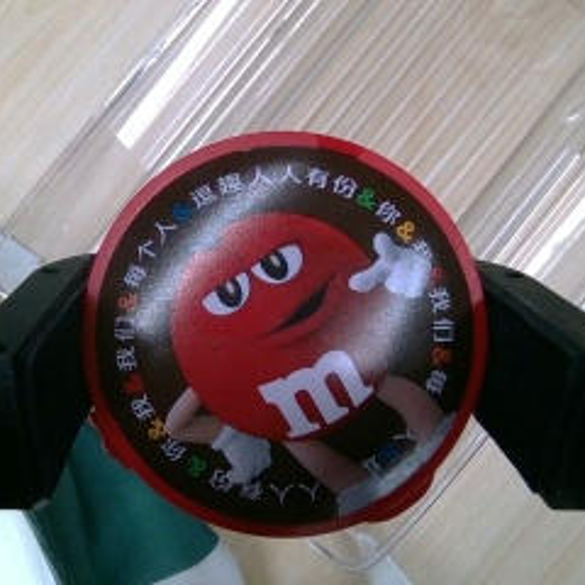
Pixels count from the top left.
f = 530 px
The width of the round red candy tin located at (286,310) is 2.3 in.
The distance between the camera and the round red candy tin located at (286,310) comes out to 2.9 in.
